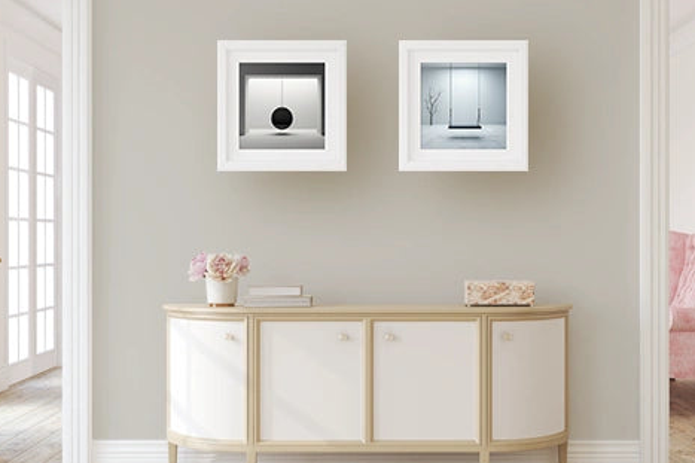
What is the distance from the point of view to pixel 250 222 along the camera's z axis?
442cm

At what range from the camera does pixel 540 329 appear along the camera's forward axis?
4109mm

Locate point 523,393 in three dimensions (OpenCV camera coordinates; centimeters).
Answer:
(69, 64, 407)

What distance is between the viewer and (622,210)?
4.39m

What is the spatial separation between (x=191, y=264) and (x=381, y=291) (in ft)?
2.65

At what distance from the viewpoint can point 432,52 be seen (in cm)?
422

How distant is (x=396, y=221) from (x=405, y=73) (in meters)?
0.63

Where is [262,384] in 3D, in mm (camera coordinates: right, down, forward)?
(-330, 597, 4058)

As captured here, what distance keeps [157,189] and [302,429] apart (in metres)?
1.20

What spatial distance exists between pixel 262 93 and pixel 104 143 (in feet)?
2.41

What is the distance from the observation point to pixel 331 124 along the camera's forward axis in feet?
13.9

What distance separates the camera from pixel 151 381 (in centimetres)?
443

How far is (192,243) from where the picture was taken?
4.43 metres

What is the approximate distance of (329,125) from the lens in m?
4.25

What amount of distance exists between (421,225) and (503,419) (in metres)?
0.88

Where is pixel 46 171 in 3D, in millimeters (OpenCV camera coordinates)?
(-2329, -462, 8052)

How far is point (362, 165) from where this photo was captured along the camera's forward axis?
4407 mm

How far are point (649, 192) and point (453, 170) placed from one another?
87 cm
